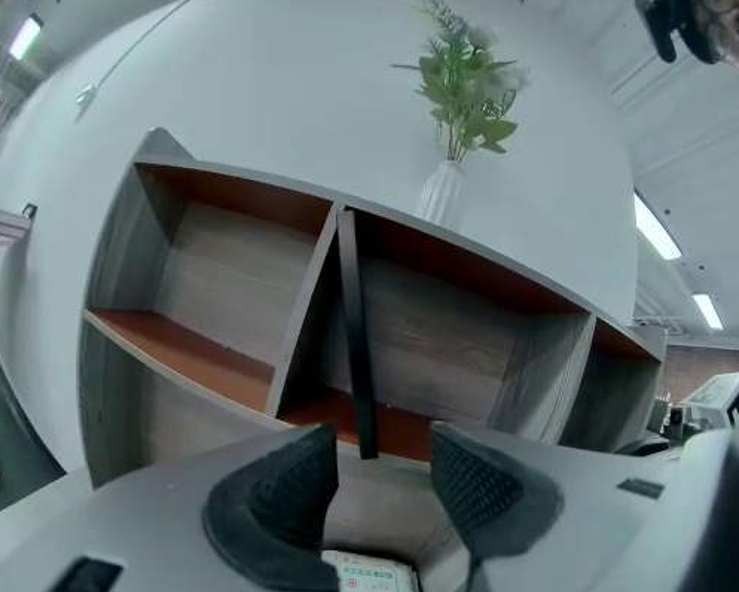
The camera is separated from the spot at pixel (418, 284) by 32.9 cm.
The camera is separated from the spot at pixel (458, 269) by 25.8 cm.
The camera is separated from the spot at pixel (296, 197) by 21.2 cm.
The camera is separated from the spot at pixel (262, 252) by 32.8 cm.
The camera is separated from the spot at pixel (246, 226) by 33.0 cm.
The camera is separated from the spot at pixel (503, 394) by 30.4 cm.
